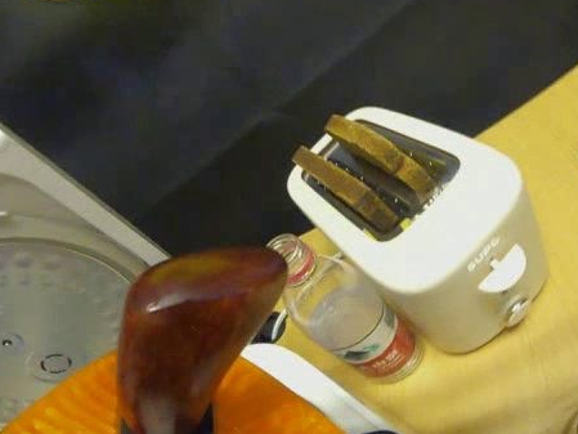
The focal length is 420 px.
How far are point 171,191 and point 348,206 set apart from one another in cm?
30.6

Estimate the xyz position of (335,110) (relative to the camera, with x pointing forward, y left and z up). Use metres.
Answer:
(0.500, -0.063, 0.147)

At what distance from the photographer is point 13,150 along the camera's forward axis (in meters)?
0.141

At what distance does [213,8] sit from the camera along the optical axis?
0.403 metres

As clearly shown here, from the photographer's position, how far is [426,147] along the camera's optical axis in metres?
0.302

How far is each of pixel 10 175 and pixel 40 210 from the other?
0.079 ft

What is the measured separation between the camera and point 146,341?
0.233ft

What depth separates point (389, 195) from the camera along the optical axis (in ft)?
0.947

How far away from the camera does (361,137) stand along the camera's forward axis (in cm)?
29.0

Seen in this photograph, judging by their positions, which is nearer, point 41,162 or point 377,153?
point 41,162

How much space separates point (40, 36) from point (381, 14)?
0.417 metres

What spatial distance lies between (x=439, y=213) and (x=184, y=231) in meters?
0.405

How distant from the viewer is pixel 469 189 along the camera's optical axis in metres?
0.253

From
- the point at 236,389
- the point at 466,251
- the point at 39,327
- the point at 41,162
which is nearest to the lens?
the point at 236,389

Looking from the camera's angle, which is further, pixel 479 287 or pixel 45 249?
pixel 479 287

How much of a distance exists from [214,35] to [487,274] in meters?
0.391

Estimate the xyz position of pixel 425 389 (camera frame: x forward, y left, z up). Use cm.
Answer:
(34.0, -13.8, -17.9)

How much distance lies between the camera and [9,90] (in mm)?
412

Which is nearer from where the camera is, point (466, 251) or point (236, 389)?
point (236, 389)

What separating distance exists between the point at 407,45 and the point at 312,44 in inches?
4.89

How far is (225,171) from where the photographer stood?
53.4 centimetres

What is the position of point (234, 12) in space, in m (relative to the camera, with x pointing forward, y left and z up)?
(0.410, 0.048, 0.259)

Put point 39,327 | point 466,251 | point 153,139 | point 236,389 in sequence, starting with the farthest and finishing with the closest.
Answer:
point 153,139 > point 466,251 > point 39,327 > point 236,389
